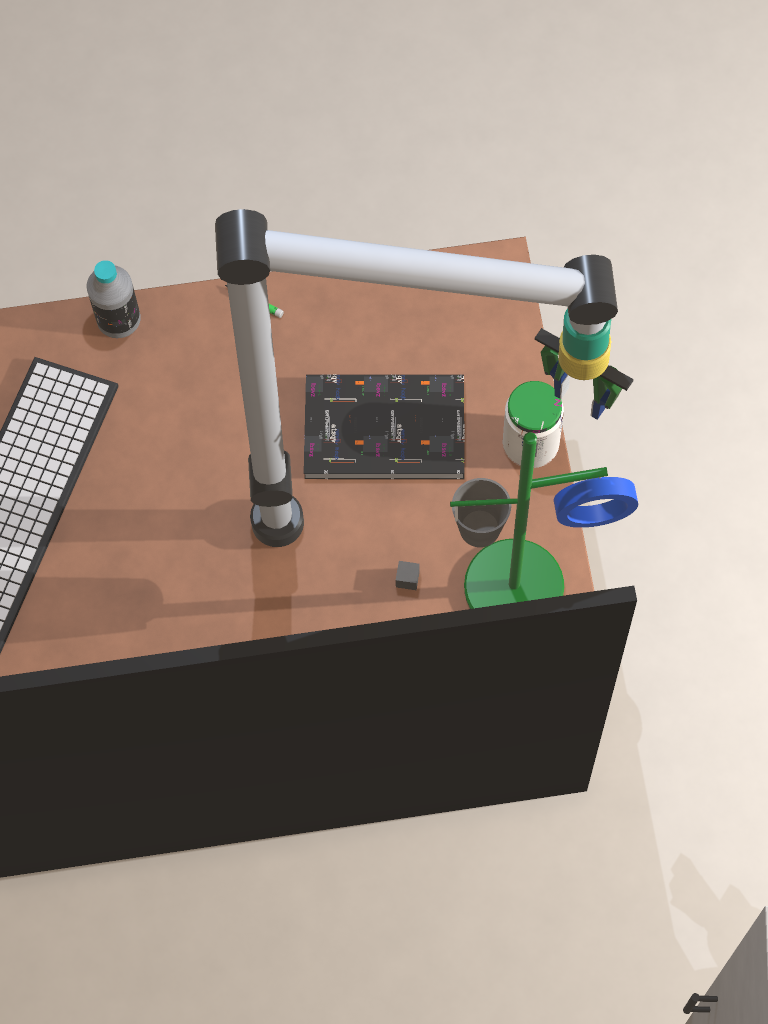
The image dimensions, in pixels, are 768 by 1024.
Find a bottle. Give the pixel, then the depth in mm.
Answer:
(113, 300), 3099 mm

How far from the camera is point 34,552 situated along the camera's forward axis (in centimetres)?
305.6

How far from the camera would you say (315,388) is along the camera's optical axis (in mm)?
3139

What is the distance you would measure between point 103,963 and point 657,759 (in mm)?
948

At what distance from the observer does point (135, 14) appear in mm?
4148

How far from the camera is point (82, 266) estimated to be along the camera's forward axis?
3.947 m

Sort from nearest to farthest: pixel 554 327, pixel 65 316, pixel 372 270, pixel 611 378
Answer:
pixel 372 270, pixel 611 378, pixel 65 316, pixel 554 327

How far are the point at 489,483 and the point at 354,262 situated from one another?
1.698ft

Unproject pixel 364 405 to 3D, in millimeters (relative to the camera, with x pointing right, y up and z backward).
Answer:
(-28, 151, -3128)

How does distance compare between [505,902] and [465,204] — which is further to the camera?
[465,204]

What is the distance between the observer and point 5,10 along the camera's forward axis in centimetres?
415.6

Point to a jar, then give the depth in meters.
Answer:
(535, 417), 2.994 meters

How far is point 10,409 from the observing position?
3.144m

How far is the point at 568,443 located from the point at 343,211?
1.987 feet

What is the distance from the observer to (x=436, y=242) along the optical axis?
395.3cm

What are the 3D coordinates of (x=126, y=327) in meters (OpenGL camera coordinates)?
(-0.372, 0.266, -3.175)

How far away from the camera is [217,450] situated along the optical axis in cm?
312.8

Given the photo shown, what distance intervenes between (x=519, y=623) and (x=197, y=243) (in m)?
1.461
